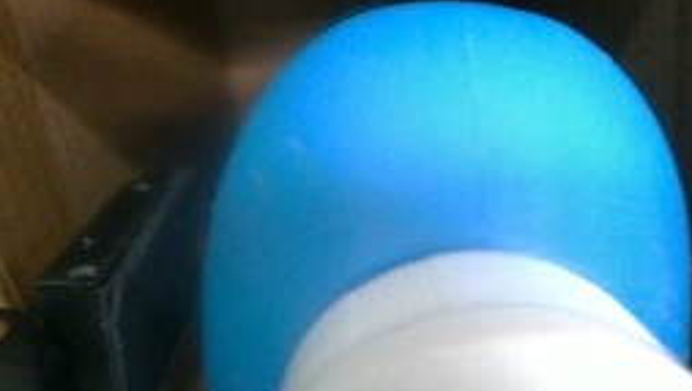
Q: Can you tell if the point at 184,102 is closer to the camera than the point at 668,99?
A: no
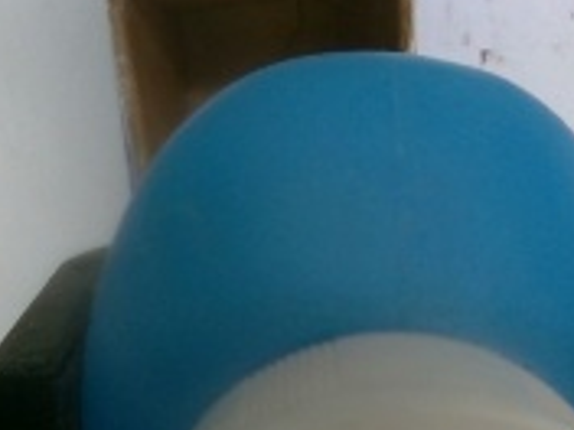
Q: Can you tell if the point at 536,24 is closer to the camera than the point at 272,298?
A: no
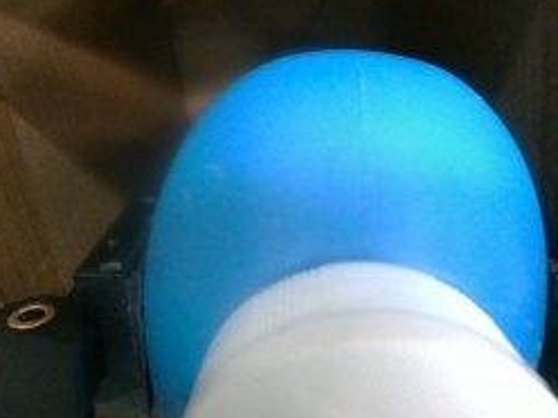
Q: Can you tell if the point at 73,149 is closer to the camera than the ball @ 354,214?
A: no
